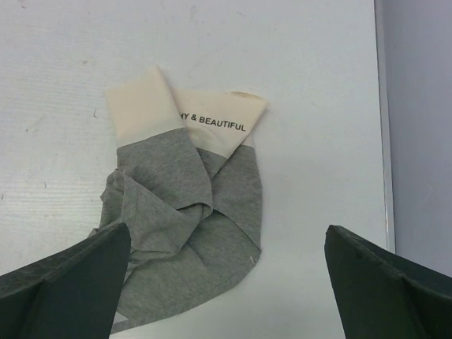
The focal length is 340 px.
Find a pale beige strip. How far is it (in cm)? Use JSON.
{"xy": [152, 106], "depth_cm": 34.1}
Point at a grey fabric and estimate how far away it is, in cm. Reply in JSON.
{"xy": [189, 209], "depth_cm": 31.3}
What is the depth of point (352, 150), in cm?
40.1
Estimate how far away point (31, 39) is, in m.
0.352
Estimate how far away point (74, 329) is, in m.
0.095
